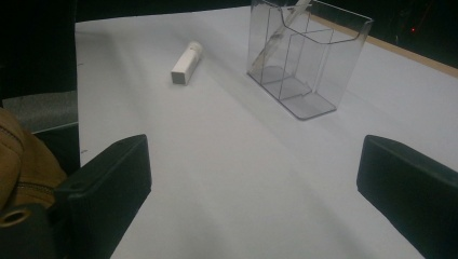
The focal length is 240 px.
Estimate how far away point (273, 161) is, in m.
0.214
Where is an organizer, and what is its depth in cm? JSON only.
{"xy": [307, 37], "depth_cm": 21.4}
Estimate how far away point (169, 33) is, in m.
0.449
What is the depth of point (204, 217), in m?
0.171
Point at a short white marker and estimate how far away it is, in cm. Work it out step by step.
Pixel: (185, 66)
Edge pixels: (178, 59), (194, 67)
Span in the image = sqrt((194 - 178)^2 + (67 - 59)^2) = 18 px
Physical span ≈ 2.4 cm
Depth = focal length * physical span / span in the image = 240 * 2.4 / 18 = 32.0 cm
